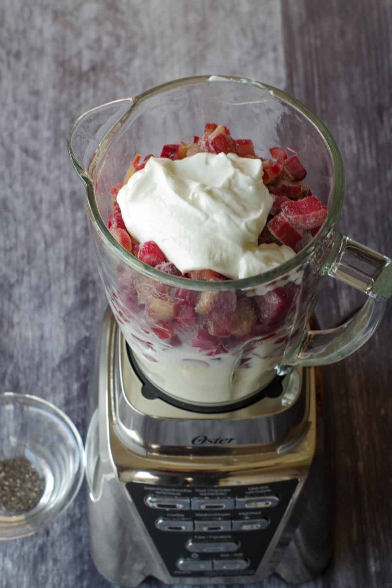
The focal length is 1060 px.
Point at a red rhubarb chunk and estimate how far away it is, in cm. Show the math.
Location: (305, 213)
Edge pixels: (281, 212), (327, 213)
Apparent size = √((327 - 281)² + (213 - 212)²) = 46 px
True size ≈ 2.5 cm
Depth = focal length × true size / apparent size = 1060 × 2.5 / 46 = 57.6 cm
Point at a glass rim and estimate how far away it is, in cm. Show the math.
Location: (223, 283)
Edge pixels: (84, 185), (343, 194)
Apparent size = √((343 - 84)² + (194 - 185)²) = 259 px
True size ≈ 14.4 cm
Depth = focal length × true size / apparent size = 1060 × 14.4 / 259 = 58.9 cm
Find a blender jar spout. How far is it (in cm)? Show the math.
Location: (96, 133)
Edge pixels: (73, 164), (124, 98)
Apparent size = √((124 - 73)² + (164 - 98)²) = 83 px
True size ≈ 5.0 cm
Depth = focal length × true size / apparent size = 1060 × 5.0 / 83 = 63.9 cm
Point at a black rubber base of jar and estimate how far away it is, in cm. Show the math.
Location: (203, 408)
Edge pixels: (141, 386), (279, 396)
Apparent size = √((279 - 141)² + (396 - 386)²) = 138 px
True size ≈ 9.0 cm
Depth = focal length × true size / apparent size = 1060 × 9.0 / 138 = 69.1 cm
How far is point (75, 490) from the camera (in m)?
0.812
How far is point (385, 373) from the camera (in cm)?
87.3
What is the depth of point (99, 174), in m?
0.635
